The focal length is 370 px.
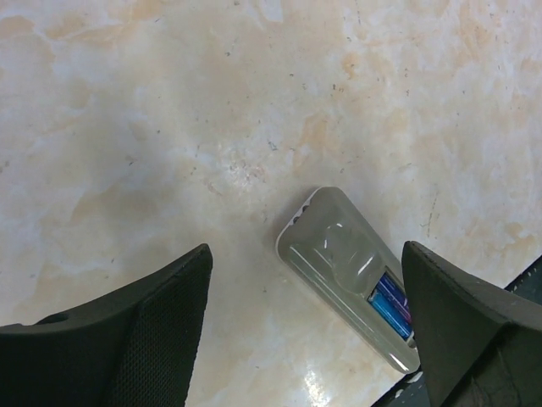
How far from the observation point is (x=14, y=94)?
0.478 ft

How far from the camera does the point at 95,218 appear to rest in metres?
0.159

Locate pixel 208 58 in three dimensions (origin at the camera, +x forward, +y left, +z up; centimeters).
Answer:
(17.7, 2.9, 6.9)

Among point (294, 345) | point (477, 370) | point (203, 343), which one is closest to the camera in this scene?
point (477, 370)

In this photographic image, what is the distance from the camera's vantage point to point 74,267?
0.156 meters

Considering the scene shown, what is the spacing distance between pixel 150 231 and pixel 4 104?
7.0cm

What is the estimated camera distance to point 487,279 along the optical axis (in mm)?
284

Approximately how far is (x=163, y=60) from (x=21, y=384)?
14.5 cm

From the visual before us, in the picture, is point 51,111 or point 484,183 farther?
point 484,183

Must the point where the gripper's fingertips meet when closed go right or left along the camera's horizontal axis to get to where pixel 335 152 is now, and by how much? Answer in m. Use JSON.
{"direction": "right", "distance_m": 0.022}

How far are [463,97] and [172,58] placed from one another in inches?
8.31

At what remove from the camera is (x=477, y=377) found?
3.16 inches

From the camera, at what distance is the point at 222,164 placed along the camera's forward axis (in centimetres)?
18.2

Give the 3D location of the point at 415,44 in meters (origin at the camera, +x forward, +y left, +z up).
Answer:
(0.238, -0.098, 0.108)

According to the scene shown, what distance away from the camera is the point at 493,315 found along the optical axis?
0.074 meters

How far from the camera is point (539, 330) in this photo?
5.9 cm

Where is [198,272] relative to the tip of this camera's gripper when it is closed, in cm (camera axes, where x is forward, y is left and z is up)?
(-2.2, 4.0, -0.4)

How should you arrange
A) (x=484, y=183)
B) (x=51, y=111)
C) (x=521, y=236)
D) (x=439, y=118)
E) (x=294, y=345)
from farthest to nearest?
1. (x=521, y=236)
2. (x=484, y=183)
3. (x=439, y=118)
4. (x=294, y=345)
5. (x=51, y=111)

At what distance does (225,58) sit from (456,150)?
181 millimetres

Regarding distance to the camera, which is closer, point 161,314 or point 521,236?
point 161,314

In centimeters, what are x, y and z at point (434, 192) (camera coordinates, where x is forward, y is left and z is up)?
(25.1, -11.7, 0.8)

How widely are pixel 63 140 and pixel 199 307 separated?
87 mm

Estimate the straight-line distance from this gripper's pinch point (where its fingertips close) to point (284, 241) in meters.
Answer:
0.038

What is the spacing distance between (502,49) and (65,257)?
33.7cm

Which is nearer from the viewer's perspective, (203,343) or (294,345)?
(203,343)

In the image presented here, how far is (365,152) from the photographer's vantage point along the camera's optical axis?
221 mm

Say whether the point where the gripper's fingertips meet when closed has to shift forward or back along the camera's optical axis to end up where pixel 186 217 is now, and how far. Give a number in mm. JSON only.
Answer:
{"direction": "forward", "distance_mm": 27}
